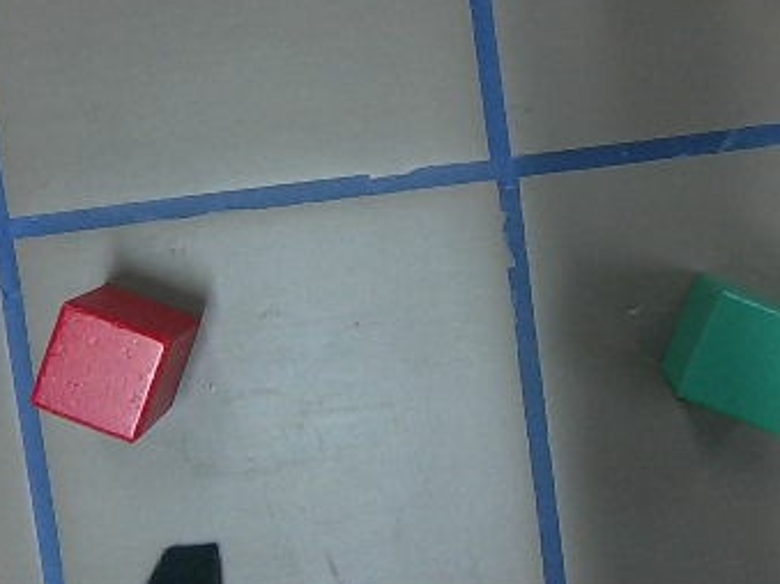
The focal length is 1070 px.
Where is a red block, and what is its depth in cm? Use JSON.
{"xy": [111, 371], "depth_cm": 45.1}
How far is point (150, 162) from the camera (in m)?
0.493
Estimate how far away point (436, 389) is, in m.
0.498
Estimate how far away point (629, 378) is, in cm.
49.5
